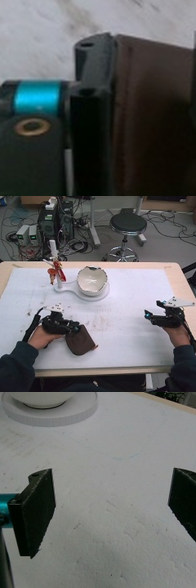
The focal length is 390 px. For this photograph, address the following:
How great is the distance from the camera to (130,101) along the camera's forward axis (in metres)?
0.117

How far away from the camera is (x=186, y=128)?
0.393 feet

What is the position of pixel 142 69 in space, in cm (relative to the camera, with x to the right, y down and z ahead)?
(1.5, -1.0, 12.8)

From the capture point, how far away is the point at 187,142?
0.381 feet

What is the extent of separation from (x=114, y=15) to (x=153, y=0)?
0.024 metres

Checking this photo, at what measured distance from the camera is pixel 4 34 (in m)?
0.133

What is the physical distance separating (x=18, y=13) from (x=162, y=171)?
0.076 meters

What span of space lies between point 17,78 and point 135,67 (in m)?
0.038

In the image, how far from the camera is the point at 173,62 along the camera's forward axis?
0.136m

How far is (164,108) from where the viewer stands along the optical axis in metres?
0.121

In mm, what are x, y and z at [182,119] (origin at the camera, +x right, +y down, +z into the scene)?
(26, 7, 121)

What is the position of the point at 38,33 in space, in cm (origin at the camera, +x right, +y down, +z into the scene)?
(-2.1, -2.3, 13.8)

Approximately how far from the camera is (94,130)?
7.9 cm

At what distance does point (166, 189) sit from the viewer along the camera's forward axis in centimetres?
10.3

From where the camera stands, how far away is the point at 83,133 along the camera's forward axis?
0.080 m
